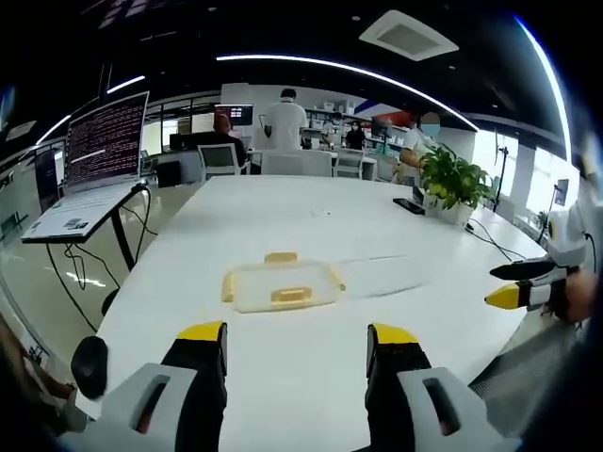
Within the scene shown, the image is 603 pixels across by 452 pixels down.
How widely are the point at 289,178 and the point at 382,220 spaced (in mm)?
608

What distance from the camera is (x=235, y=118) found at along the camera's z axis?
2.797 m

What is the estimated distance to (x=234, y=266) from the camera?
1.204ft

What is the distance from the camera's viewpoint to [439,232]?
1.959ft

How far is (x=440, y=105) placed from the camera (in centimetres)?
358.5

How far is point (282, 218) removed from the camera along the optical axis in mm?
577

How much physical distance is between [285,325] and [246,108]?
11.456 feet

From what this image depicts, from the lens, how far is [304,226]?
54.2 centimetres

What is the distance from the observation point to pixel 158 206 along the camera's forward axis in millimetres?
2603

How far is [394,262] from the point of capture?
41.5 cm

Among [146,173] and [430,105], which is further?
[430,105]

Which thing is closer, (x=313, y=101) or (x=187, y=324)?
(x=187, y=324)

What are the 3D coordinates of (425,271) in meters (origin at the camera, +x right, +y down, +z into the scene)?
(0.291, 0.088, 0.384)

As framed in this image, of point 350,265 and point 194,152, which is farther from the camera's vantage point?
point 194,152

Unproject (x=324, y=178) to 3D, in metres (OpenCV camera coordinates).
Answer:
(0.157, -0.326, 1.156)

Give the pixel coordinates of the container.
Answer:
[282,284]

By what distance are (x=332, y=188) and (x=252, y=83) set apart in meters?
5.557

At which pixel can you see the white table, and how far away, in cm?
(311, 216), 60.9 cm

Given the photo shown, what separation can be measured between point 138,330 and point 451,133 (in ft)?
22.942
